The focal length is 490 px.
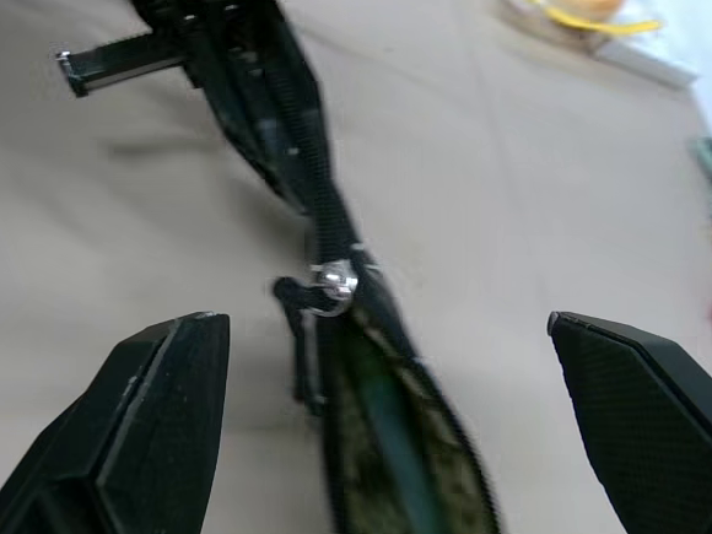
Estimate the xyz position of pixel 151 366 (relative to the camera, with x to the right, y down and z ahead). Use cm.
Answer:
(-2.9, 1.4, 6.8)

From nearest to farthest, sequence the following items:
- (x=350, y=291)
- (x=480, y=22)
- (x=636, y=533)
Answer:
(x=636, y=533)
(x=350, y=291)
(x=480, y=22)

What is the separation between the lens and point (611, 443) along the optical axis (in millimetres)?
82

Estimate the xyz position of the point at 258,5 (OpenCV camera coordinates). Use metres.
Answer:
(-0.036, -0.096, 0.177)

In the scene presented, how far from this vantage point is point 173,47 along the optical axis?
17.8 centimetres

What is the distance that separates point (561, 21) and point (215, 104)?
0.464 metres

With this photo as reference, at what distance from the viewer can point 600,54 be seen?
1.824 feet

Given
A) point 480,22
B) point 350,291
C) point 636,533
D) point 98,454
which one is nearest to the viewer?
point 98,454

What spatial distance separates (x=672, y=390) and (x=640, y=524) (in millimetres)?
23

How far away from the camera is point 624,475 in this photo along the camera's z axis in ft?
0.258

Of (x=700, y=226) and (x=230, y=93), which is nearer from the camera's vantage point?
(x=230, y=93)

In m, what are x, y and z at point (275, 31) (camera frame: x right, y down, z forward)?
(-0.029, -0.085, 0.175)

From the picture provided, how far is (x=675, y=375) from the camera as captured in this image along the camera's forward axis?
0.230 ft

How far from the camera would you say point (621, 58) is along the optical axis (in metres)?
0.570

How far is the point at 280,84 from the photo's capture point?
0.172m

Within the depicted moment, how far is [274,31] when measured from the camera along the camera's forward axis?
175 millimetres

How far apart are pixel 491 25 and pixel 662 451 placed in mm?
503

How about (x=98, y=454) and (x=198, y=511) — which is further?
(x=198, y=511)

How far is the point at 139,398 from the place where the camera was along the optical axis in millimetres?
63

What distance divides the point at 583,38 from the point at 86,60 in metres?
0.546

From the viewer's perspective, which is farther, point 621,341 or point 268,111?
point 268,111
